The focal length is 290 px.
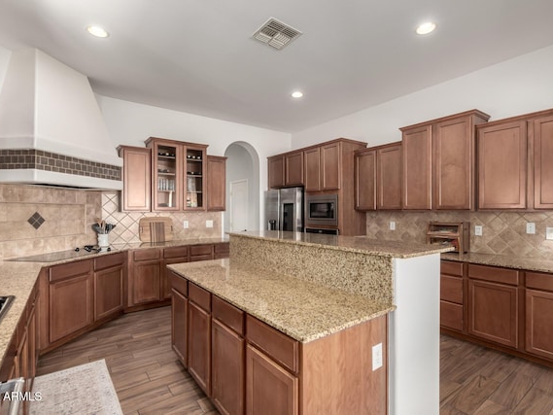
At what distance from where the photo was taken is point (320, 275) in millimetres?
2033

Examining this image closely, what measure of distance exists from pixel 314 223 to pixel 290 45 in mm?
2770

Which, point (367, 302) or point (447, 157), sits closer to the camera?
point (367, 302)

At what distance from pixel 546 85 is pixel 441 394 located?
3.19 metres

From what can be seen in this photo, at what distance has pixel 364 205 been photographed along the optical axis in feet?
14.4

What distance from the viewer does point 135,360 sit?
9.16ft

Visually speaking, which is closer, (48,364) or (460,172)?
(48,364)

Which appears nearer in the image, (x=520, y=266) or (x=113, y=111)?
(x=520, y=266)

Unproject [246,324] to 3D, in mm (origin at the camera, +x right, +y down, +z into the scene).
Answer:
(-167, 655, 1634)

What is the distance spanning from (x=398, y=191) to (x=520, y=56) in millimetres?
1922

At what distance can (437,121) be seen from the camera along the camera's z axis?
134 inches

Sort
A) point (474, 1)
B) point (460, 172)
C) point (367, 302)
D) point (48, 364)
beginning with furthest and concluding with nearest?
point (460, 172), point (48, 364), point (474, 1), point (367, 302)

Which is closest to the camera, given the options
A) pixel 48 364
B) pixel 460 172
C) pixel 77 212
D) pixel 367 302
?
pixel 367 302

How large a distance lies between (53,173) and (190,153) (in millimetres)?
2160

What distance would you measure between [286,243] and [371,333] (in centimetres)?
103

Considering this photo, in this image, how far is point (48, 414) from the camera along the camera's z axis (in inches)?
81.5

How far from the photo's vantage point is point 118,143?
4.38 metres

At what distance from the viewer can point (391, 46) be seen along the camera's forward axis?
2879 millimetres

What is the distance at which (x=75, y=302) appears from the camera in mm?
3151

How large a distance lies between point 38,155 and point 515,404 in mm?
4459

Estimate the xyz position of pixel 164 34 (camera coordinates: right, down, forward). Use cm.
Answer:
(-104, -161, 273)

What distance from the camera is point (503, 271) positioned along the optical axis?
2.72 meters

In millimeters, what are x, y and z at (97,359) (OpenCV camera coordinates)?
(-1702, 1447, 2813)
